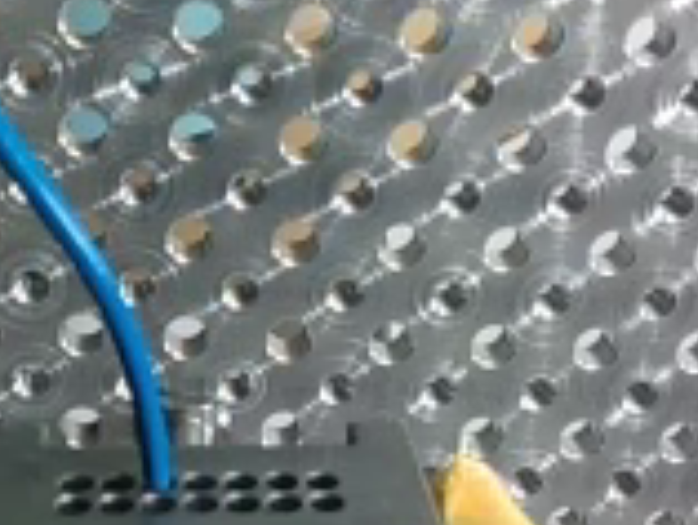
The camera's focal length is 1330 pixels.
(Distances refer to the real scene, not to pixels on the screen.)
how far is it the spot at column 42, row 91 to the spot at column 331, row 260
approx. 6.3 cm
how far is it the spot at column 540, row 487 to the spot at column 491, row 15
approx. 9.8 cm
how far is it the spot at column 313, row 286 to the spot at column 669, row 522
approx. 9.3 cm
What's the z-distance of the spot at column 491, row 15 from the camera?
approx. 24.2 cm
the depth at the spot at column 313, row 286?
approx. 25.6 cm
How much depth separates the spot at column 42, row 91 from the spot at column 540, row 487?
approx. 4.4 cm
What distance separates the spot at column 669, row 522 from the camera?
approx. 28.7 cm
